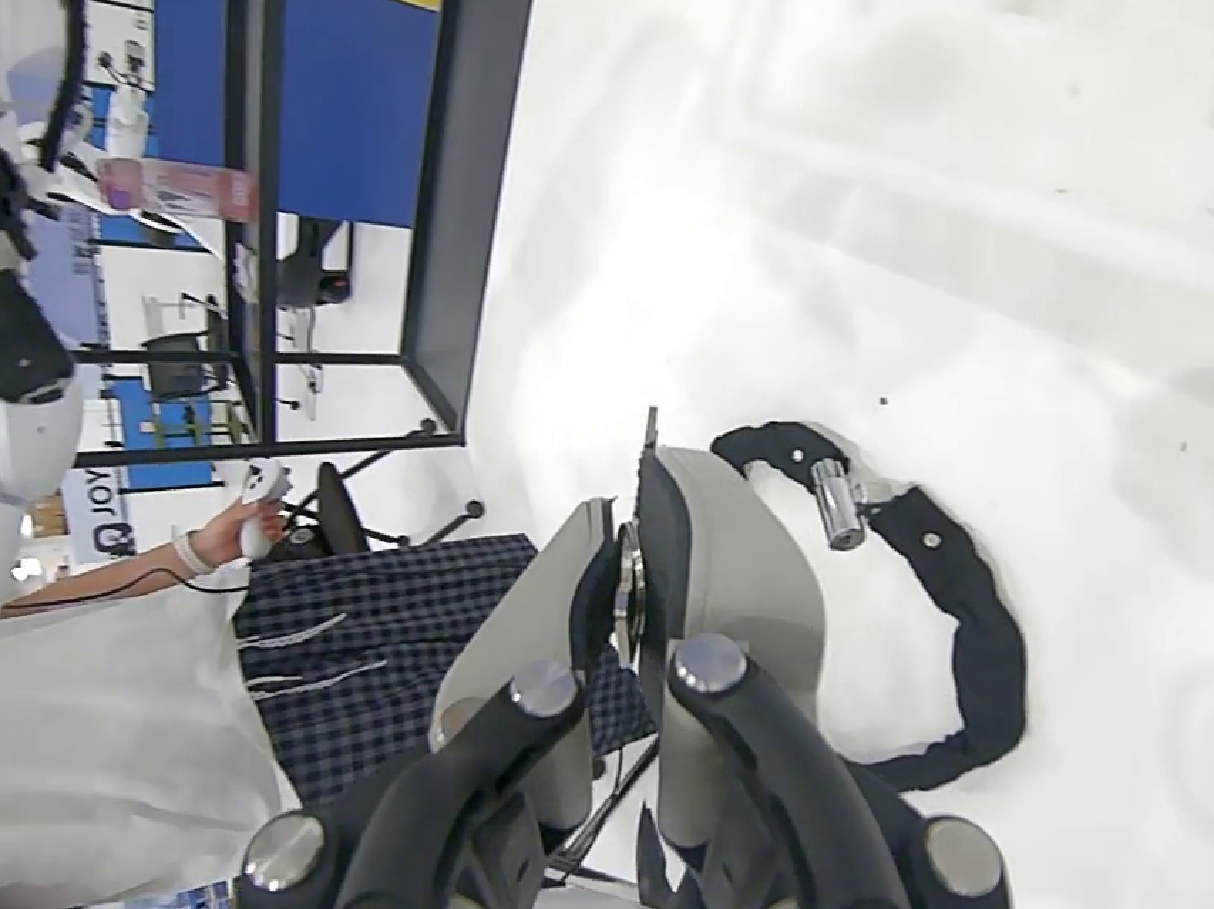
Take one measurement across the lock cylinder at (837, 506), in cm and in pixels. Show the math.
Physical span ≈ 5.1 cm
Edge pixels: (825, 458), (849, 549)
Span in pixels = √((849 − 825)² + (549 − 458)²) = 94 px
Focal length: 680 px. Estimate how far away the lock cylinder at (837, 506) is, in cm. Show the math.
Distance = focal length × physical span / span in pixels = 680 × 5.1 / 94 = 36.9 cm
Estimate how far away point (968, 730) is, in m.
0.32
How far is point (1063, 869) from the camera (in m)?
0.30
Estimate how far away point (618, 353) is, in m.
0.54
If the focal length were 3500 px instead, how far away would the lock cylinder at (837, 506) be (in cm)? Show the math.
Distance = focal length × physical span / span in pixels = 3500 × 5.1 / 94 = 189.9 cm
